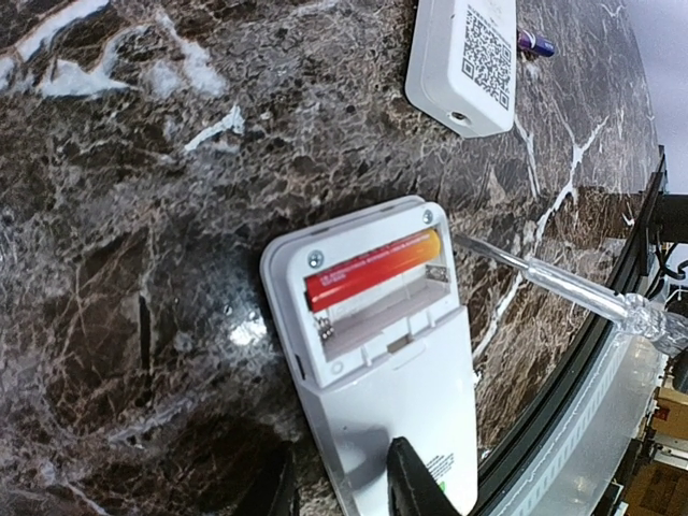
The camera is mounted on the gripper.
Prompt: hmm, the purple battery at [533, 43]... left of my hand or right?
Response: Right

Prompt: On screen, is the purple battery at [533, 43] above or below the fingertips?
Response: Above

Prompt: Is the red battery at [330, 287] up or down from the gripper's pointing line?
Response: Up

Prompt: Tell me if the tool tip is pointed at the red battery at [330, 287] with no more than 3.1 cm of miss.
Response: No

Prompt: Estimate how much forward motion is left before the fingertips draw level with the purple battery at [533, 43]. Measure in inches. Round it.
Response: Approx. 4 in

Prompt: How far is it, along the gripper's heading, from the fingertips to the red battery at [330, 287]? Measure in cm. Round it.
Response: Approx. 1 cm

